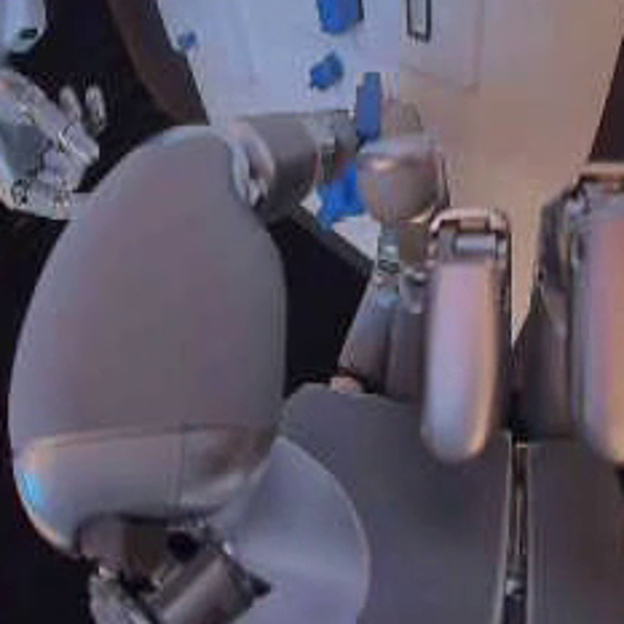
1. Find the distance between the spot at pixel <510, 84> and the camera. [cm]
12 centimeters
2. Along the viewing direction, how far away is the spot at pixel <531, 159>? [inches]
5 inches
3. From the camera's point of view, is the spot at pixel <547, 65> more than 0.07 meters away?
Yes
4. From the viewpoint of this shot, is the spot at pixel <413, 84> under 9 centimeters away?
No
